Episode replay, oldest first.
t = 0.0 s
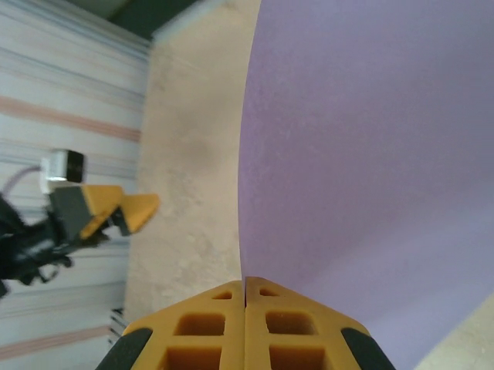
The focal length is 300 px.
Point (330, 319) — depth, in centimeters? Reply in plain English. 6.7 cm or so.
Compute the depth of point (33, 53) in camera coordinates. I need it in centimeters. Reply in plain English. It's roughly 66.8 cm from the lens.
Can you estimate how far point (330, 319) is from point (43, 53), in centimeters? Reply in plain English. Close to 84.1 cm.
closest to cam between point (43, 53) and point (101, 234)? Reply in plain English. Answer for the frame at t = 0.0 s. Going with point (101, 234).
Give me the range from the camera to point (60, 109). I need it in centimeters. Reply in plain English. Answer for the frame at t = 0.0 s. I'd say 70.6 cm.
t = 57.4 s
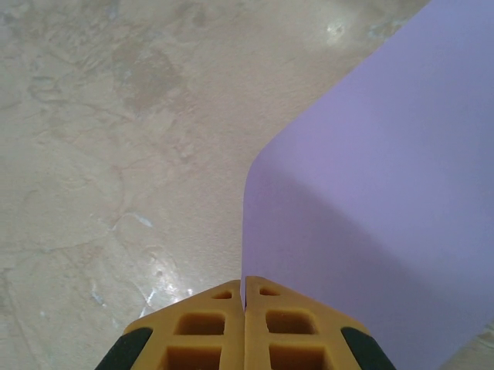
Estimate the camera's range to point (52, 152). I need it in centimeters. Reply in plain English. Looks like 20.6 cm.
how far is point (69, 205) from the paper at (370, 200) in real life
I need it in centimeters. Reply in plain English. It's about 17.2 cm.
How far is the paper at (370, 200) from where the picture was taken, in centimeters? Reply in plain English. The depth is 11.6 cm.
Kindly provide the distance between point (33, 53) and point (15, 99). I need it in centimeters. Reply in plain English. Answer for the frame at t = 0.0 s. 11.3 cm
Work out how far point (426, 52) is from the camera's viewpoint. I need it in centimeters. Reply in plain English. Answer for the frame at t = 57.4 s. Depth: 13.3 cm.
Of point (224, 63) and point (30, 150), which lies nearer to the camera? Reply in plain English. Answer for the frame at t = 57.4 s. point (224, 63)
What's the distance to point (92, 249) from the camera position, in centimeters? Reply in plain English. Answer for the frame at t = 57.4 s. The camera is 17.1 cm from point (92, 249).
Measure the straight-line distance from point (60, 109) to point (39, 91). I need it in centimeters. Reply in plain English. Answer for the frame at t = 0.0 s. My estimate is 5.3 cm.
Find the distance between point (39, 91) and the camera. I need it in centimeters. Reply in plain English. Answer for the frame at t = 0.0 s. Approximately 67.7 cm.
